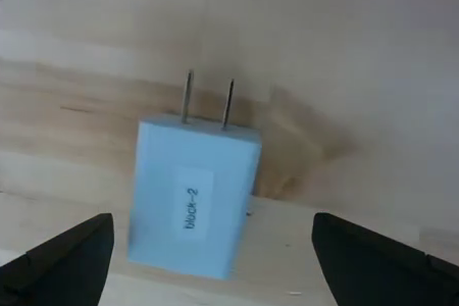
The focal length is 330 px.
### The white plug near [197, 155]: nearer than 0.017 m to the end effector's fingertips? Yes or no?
No.

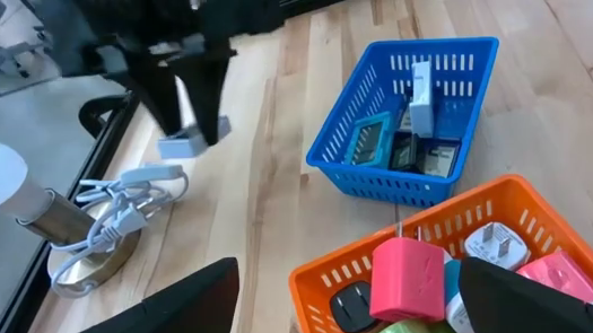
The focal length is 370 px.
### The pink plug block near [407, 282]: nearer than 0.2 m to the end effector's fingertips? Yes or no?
Yes.

